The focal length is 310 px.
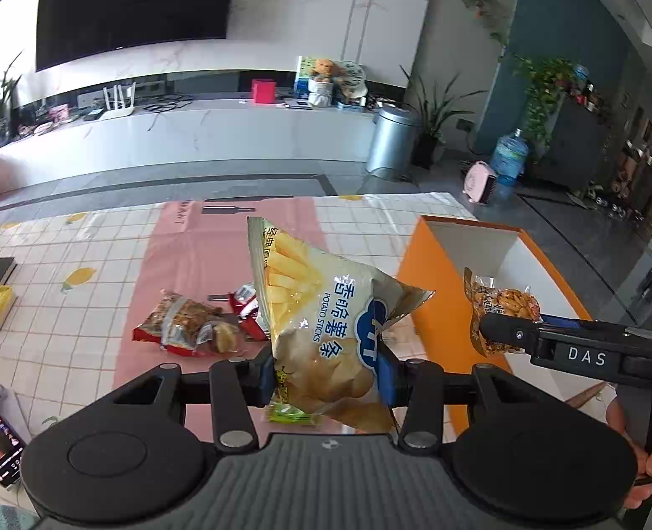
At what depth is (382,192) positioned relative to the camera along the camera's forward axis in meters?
1.62

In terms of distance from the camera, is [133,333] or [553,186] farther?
[553,186]

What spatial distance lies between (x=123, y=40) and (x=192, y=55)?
0.43m

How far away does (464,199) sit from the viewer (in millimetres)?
1748

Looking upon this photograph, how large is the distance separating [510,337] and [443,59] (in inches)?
89.90

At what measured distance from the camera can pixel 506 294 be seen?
8.12 inches

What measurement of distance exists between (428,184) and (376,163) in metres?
0.36

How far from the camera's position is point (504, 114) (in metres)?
2.10

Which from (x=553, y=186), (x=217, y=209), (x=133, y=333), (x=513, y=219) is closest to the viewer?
(x=133, y=333)

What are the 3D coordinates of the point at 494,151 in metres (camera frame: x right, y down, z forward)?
(1.469, -1.007, 2.343)

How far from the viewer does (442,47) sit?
5.487 feet

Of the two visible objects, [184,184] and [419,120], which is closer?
[184,184]

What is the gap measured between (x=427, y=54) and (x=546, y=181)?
5.881 ft

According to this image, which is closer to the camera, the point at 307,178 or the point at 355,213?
the point at 355,213

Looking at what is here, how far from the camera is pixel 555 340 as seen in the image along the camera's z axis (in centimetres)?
11.3

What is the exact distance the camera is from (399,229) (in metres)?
0.59

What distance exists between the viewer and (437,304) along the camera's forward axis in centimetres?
35.9

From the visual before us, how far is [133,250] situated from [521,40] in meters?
2.81

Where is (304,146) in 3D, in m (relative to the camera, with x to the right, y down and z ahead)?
(-0.122, -0.683, 1.722)

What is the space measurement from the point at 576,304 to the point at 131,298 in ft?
2.02

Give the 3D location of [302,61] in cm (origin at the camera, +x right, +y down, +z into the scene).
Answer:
(-14.2, -120.1, 157.1)

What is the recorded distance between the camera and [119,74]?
1283mm

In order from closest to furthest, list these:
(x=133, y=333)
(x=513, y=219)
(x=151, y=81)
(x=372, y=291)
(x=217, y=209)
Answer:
(x=372, y=291), (x=133, y=333), (x=217, y=209), (x=151, y=81), (x=513, y=219)
